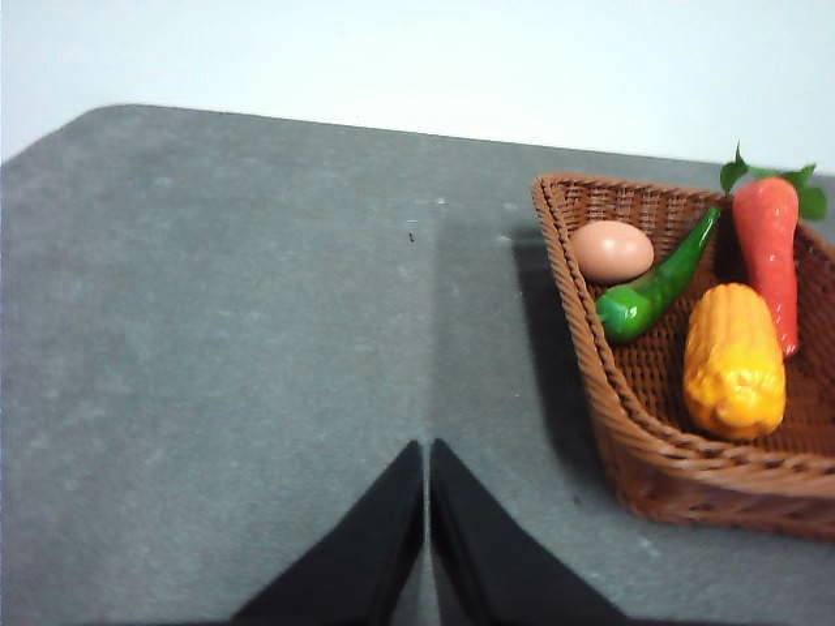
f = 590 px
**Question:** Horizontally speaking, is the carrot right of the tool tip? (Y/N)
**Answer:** Y

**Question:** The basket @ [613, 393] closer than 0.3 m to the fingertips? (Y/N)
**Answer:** Y

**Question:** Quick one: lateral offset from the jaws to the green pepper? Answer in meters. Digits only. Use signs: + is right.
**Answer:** +0.14

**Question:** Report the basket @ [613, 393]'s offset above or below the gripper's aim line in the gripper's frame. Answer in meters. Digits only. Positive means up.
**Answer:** -0.04

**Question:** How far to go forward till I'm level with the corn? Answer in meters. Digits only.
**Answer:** 0.15

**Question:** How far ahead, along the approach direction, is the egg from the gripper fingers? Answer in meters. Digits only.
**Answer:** 0.29

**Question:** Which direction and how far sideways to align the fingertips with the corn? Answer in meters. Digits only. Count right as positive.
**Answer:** +0.14

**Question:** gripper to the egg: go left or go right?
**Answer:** right

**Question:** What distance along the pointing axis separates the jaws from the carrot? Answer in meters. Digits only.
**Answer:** 0.28

